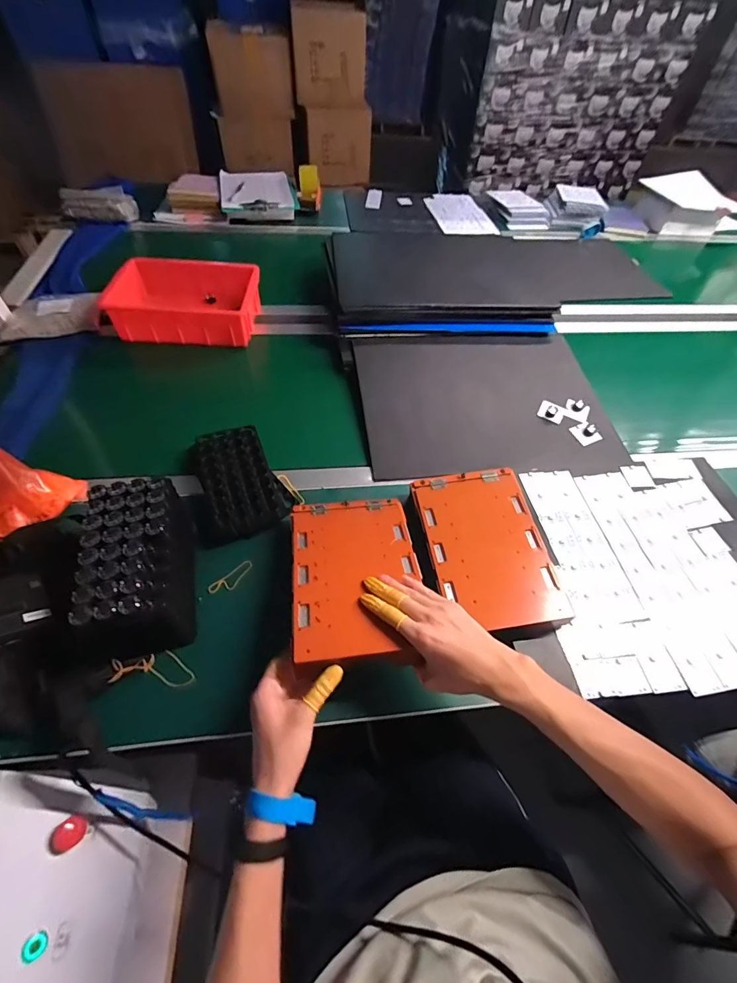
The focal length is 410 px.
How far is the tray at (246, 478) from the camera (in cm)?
67.0
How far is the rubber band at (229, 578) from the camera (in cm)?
59.5
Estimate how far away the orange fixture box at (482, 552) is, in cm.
61.5
